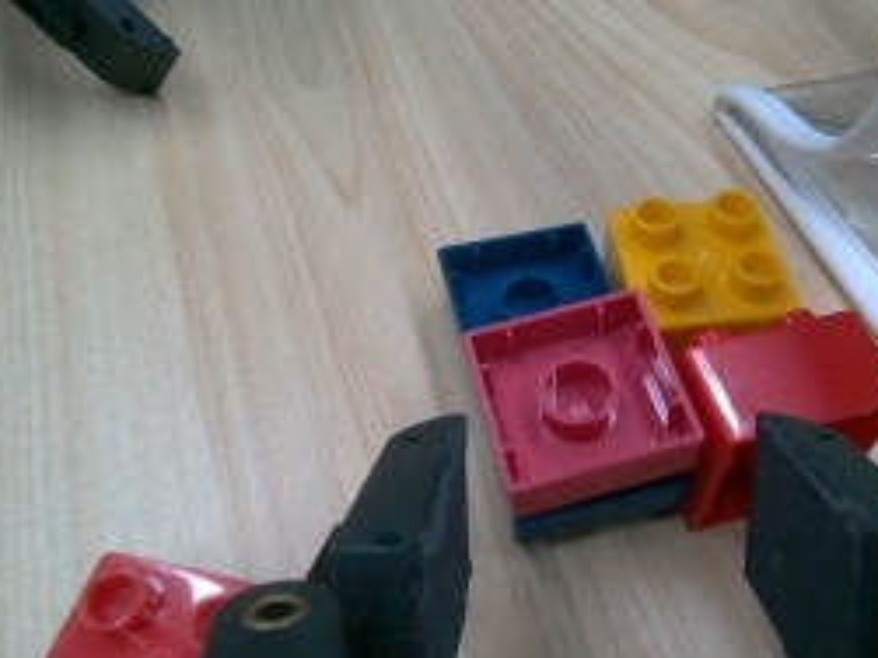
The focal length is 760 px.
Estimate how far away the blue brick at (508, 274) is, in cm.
15.7
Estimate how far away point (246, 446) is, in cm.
14.6
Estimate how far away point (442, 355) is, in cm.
15.9
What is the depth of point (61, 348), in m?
0.16
